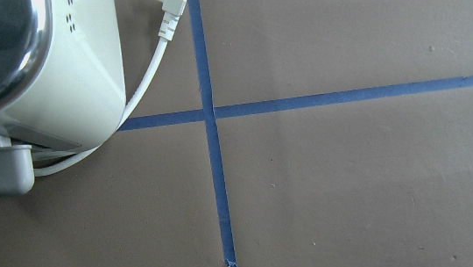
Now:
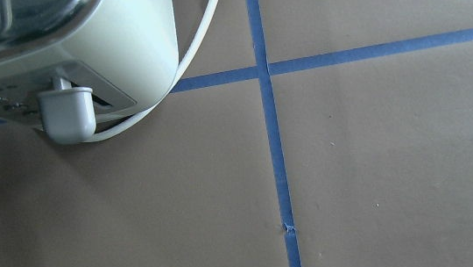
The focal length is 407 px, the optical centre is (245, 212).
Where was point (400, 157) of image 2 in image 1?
[335, 200]
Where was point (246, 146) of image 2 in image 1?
[191, 185]
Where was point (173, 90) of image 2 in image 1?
[121, 129]
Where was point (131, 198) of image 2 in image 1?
[76, 233]
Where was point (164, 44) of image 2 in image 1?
[109, 92]
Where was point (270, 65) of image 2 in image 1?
[215, 109]
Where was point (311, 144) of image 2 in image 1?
[253, 185]
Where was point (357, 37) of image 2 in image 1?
[298, 86]
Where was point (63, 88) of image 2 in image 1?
[1, 145]
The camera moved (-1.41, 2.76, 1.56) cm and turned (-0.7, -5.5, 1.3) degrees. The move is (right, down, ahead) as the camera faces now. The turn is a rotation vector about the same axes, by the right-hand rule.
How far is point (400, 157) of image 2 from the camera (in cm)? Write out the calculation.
In image 1: (335, 200)
Lens distortion: small
With the camera's turn undone = (335, 200) rotated by (0.7, 5.5, -1.3) degrees = (377, 192)
Parallax in y = 192 - 157 = 35 px
Pixels from centre = 192 - 212 = -20 px
Depth = (focal length * move down - pixels from centre * move ahead) / parallax = (407 * 2.76 - (-20) * 1.56) / 35 = (1123.32 - (-31.2)) / 35 = 1154.52 / 35 = 33.0 cm
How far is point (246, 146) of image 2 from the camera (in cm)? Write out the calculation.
In image 1: (191, 185)
Lens distortion: small
With the camera's turn undone = (191, 185) rotated by (0.7, 5.5, -1.3) degrees = (230, 181)
Parallax in y = 181 - 146 = 35 px
Pixels from centre = 181 - 212 = -31 px
Depth = (focal length * move down - pixels from centre * move ahead) / parallax = (407 * 2.76 - (-31) * 1.56) / 35 = (1123.32 - (-48.36)) / 35 = 1171.68 / 35 = 33.5 cm
